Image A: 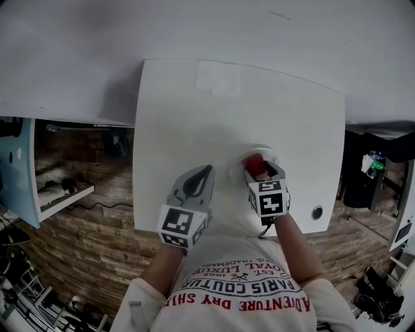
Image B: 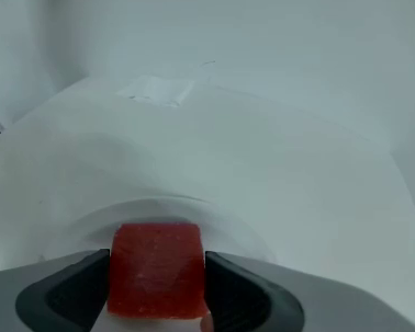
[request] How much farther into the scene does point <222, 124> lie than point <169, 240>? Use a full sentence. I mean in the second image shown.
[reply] The camera's distance to point <222, 124> is greater than its distance to point <169, 240> by 6.4 in.
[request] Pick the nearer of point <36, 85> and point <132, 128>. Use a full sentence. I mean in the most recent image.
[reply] Between point <36, 85> and point <132, 128>, the one that comes first in depth is point <132, 128>.
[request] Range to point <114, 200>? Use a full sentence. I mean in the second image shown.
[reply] The camera sees point <114, 200> at a depth of 5.8 in.
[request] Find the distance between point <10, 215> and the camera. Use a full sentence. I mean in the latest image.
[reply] Relative to the camera, point <10, 215> sits at a depth of 4.0 in.
